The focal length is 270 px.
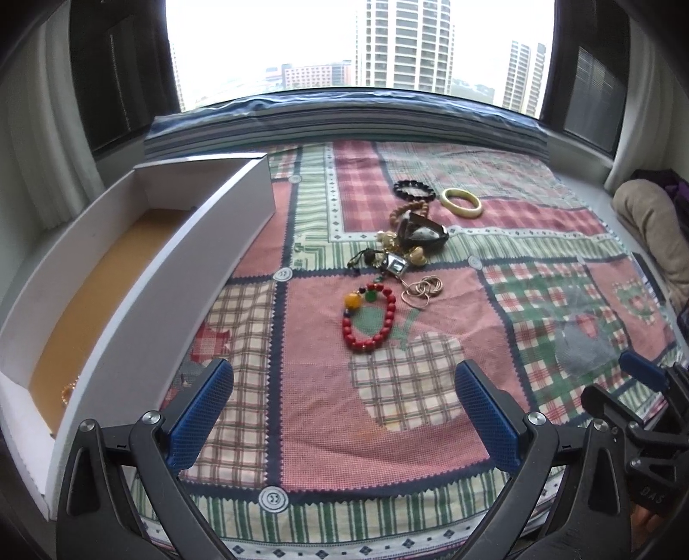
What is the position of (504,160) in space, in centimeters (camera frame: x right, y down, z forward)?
(42.9, -33.1, 55.1)

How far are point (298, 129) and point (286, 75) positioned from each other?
23.1cm

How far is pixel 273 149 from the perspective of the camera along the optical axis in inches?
21.86

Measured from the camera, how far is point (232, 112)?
0.522 metres

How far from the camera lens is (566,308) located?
26.7 centimetres

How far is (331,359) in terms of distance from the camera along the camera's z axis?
0.791 feet

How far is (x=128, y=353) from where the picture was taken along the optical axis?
0.159 meters

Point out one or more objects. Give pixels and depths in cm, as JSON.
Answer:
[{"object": "patchwork quilt", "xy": [387, 409], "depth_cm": 20.8}]

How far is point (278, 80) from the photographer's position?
0.583 meters

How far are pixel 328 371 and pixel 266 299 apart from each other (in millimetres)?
104

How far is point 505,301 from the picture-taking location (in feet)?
0.912

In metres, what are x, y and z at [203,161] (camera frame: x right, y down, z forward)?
(-0.210, -0.188, 0.333)

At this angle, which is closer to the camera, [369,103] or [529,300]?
[529,300]

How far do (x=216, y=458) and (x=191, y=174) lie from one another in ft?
1.305

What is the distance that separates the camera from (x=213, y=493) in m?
0.145

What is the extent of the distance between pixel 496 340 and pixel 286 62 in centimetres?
81.8

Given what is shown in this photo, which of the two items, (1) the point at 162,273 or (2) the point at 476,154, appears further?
(2) the point at 476,154

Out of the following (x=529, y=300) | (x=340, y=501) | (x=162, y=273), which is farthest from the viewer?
(x=529, y=300)
